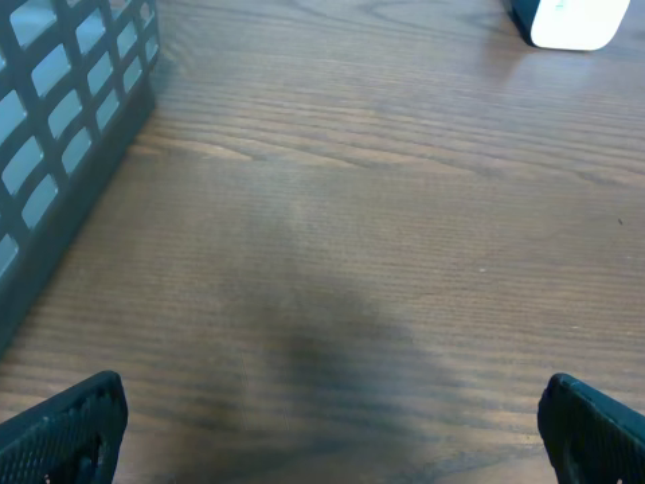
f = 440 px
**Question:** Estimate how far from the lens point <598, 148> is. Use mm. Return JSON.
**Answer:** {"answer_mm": 338}

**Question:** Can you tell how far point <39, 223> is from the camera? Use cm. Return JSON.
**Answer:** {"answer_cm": 20.0}

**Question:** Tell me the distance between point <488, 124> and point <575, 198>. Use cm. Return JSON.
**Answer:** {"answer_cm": 9.0}

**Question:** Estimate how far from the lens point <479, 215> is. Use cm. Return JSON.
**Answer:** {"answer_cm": 28.5}

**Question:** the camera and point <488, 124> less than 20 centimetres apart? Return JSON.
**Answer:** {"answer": false}

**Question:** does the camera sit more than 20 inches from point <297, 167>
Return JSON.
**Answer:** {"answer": false}

